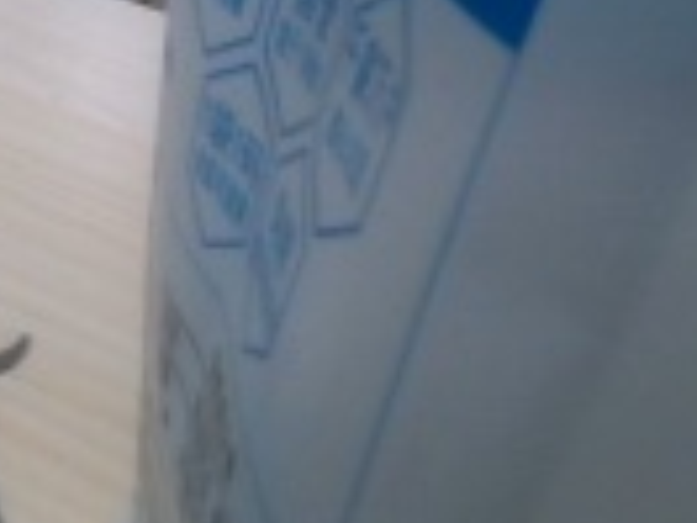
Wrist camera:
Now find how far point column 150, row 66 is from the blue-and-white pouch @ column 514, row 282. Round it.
Roughly 0.40 m.
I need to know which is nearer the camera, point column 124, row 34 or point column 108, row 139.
Point column 108, row 139.
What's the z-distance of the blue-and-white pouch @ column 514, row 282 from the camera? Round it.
Roughly 0.05 m.
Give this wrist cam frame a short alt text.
Blurry close-up of printed packaging
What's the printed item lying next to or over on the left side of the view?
A pale, wood-grained surface
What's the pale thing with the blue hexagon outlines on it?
Some kind of printed packaging
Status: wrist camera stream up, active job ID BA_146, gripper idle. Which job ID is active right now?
BA_146
